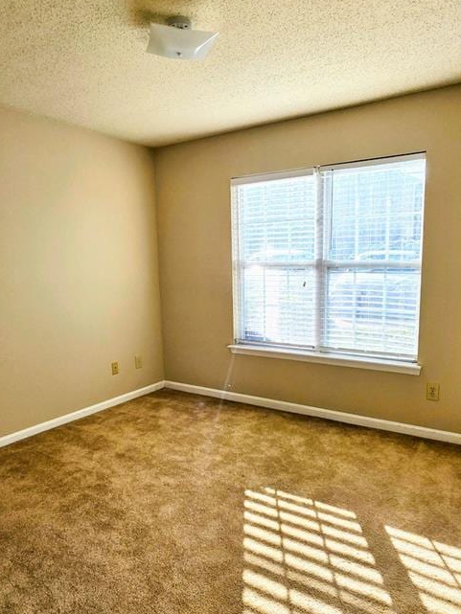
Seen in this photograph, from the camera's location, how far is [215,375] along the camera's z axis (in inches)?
162

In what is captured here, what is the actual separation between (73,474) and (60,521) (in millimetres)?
505

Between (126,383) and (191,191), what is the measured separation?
195cm

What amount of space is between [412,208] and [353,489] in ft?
6.35

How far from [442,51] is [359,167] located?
93 cm

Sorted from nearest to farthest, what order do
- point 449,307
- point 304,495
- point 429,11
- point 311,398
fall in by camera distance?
point 429,11
point 304,495
point 449,307
point 311,398

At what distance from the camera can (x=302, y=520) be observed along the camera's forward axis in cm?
210

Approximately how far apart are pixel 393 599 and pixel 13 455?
2542mm

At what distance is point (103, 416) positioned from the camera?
3663 millimetres

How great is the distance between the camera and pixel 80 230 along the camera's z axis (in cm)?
362

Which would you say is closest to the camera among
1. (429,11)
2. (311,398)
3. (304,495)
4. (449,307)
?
(429,11)

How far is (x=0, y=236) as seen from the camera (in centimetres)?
306

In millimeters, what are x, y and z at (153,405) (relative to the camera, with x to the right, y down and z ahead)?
(-714, 924, 3904)

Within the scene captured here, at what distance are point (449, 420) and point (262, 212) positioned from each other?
86.7 inches

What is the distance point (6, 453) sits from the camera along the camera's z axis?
116 inches

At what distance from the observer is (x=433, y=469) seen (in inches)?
101

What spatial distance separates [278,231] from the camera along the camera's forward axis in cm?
361

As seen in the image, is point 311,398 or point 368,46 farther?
point 311,398

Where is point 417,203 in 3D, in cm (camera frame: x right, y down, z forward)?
(130, -72, 297)

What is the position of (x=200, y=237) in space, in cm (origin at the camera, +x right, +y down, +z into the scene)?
(-28, -66, 407)

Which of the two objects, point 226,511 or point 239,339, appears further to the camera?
point 239,339

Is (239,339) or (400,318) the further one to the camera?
(239,339)

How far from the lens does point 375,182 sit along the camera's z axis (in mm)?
3121
